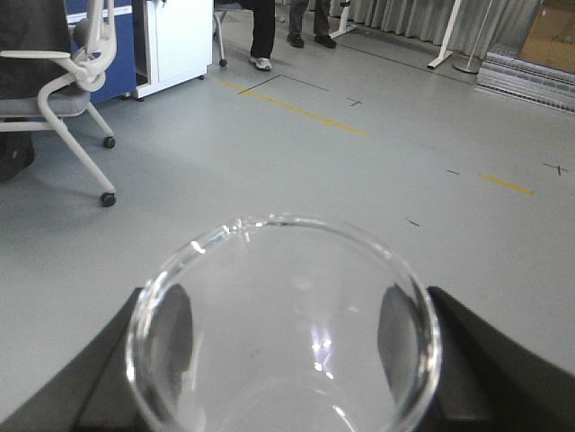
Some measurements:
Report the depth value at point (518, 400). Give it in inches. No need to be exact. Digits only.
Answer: 3
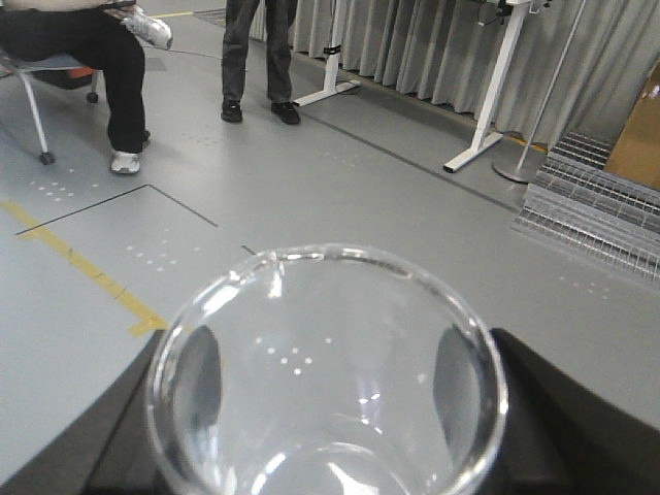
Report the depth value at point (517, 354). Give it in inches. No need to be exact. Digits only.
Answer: 4
